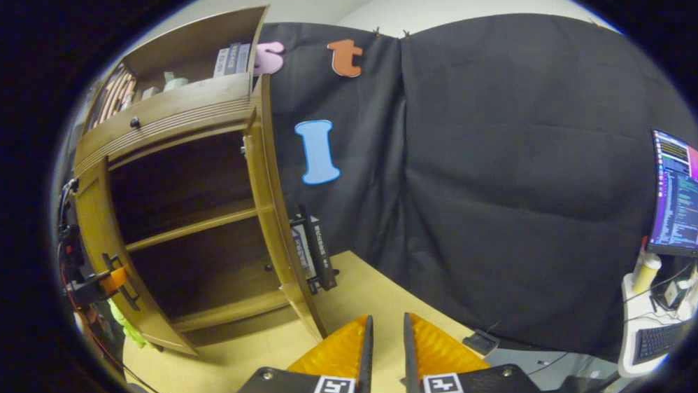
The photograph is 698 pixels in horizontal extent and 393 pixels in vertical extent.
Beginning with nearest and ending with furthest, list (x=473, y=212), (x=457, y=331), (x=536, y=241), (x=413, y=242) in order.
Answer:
(x=457, y=331)
(x=536, y=241)
(x=473, y=212)
(x=413, y=242)

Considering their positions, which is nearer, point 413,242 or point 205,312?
point 205,312

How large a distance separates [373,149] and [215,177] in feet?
2.303

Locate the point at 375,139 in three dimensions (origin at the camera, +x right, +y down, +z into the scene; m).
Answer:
(0.121, -0.315, 1.040)

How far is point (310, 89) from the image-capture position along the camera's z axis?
0.899 meters

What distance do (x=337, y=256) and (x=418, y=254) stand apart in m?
0.478

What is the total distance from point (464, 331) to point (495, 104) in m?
0.851

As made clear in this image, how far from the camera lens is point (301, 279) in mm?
241

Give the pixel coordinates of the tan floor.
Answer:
[251,359]

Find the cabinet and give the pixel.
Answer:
[173, 113]

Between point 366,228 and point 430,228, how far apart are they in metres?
0.324

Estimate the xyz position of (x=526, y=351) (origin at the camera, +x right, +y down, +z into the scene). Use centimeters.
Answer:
(96.6, 96.7, 65.3)

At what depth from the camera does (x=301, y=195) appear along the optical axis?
0.939 m

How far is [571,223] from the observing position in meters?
0.466

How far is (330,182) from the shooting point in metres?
1.015

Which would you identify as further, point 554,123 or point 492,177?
point 492,177

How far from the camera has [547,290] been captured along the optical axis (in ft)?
1.776

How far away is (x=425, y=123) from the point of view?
937 mm

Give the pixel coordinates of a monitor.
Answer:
[685,194]

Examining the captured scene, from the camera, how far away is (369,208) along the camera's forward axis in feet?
3.628
